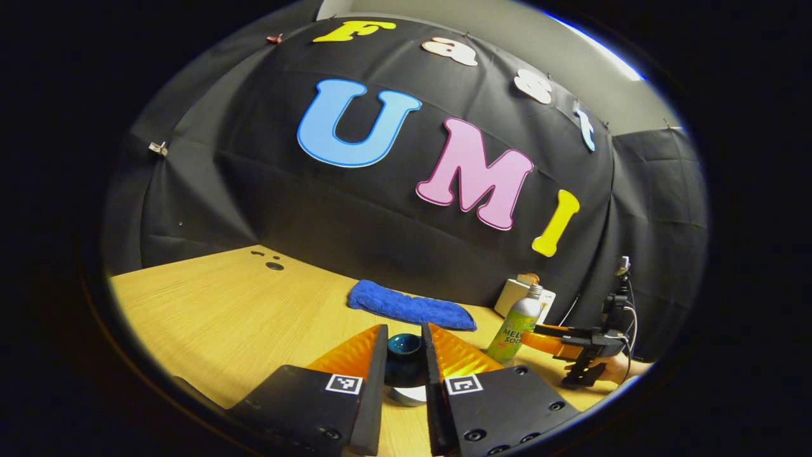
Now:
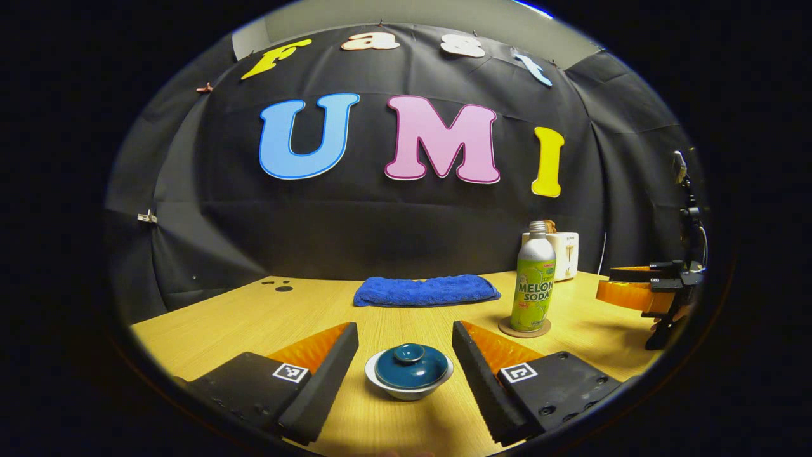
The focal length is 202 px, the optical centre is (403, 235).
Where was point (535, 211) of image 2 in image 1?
[526, 263]
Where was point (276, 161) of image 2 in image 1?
[315, 137]
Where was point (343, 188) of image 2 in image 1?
[371, 189]
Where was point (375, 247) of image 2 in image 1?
[377, 253]
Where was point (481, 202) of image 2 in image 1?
[486, 242]
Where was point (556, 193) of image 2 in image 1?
[550, 253]
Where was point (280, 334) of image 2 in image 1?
[277, 325]
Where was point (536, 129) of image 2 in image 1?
[560, 192]
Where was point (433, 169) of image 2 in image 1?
[459, 201]
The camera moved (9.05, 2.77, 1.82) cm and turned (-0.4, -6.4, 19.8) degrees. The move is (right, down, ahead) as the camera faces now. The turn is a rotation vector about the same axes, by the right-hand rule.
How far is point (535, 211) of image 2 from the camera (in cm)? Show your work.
Match in image 1: (526, 263)
Lens distortion: too large to triangulate
Depth by eye ≈ 55.4 cm
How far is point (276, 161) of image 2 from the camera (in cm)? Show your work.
Match in image 1: (315, 137)
Lens distortion: too large to triangulate
Depth by eye ≈ 48.3 cm
